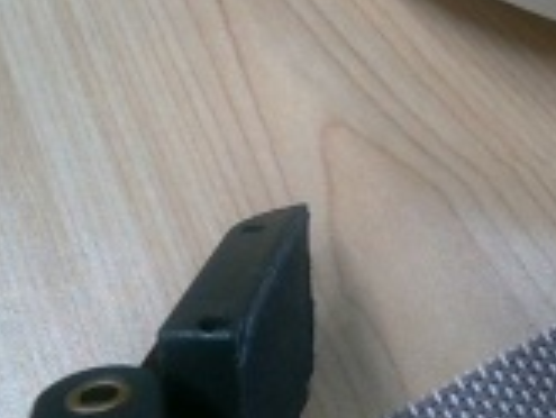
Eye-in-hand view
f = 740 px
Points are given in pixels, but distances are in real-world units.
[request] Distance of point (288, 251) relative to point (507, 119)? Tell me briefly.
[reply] Somewhere around 0.060 m.
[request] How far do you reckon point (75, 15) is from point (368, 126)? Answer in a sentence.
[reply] My estimate is 0.064 m.
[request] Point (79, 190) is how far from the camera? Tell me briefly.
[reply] Roughly 0.130 m.
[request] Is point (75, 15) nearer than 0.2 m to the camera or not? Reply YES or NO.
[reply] YES
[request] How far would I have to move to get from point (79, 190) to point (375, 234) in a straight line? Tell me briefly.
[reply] ~0.051 m
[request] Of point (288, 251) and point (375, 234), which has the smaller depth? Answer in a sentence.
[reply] Point (288, 251) is nearer the lens.
